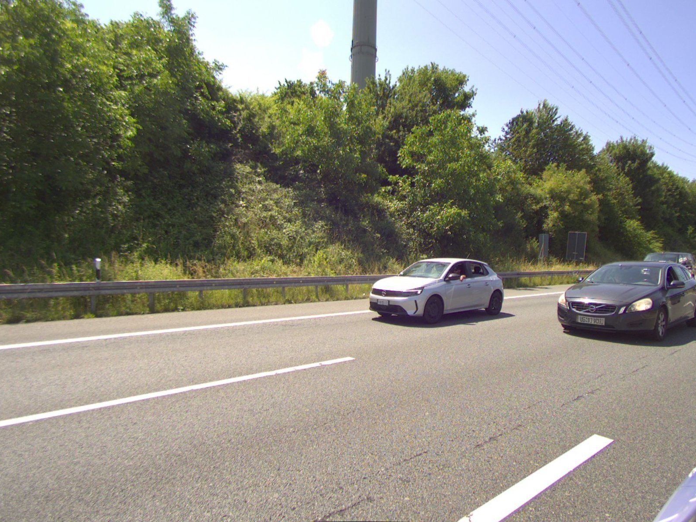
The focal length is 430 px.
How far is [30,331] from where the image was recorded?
8.43 metres

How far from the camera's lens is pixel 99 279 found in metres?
11.1

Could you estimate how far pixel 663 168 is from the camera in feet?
235

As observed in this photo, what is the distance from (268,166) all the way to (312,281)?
35.9 ft

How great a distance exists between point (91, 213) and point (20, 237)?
2.22 meters

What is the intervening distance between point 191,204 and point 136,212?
2.57 meters

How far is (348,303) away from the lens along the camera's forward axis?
44.0 ft

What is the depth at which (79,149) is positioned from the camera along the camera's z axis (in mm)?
17432

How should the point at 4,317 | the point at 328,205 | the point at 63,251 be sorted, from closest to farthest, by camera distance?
1. the point at 4,317
2. the point at 63,251
3. the point at 328,205

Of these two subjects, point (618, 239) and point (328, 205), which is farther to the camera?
point (618, 239)

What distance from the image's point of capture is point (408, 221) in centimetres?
2749

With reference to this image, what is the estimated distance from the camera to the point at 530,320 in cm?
1010

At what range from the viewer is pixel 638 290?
787cm

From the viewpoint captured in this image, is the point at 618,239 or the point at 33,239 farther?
the point at 618,239

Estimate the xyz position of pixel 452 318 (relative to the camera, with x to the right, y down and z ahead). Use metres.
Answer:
(2.53, 1.33, 10.36)

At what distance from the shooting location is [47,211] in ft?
50.1

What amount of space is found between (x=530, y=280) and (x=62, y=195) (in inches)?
884

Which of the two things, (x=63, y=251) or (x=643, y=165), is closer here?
(x=63, y=251)

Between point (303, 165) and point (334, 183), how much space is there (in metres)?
1.98

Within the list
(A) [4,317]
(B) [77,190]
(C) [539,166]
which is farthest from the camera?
(C) [539,166]

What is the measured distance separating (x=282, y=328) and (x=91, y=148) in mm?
11415

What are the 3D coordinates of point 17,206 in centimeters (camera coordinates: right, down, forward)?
(-990, -157, 1324)

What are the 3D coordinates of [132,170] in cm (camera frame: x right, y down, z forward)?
(-931, -378, 1895)
